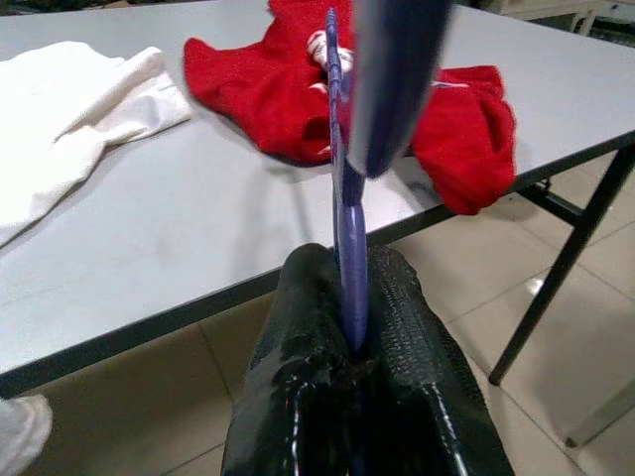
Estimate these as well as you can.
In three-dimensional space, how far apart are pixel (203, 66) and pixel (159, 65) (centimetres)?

4.2 centimetres.

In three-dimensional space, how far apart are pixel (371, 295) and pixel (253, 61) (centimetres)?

36.8 centimetres.

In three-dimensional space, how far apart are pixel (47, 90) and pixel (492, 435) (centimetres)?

38.4 centimetres.

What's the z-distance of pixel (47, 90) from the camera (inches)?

12.5 inches.

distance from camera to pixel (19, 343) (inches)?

6.7 inches.

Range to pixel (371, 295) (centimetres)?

7.1 centimetres.

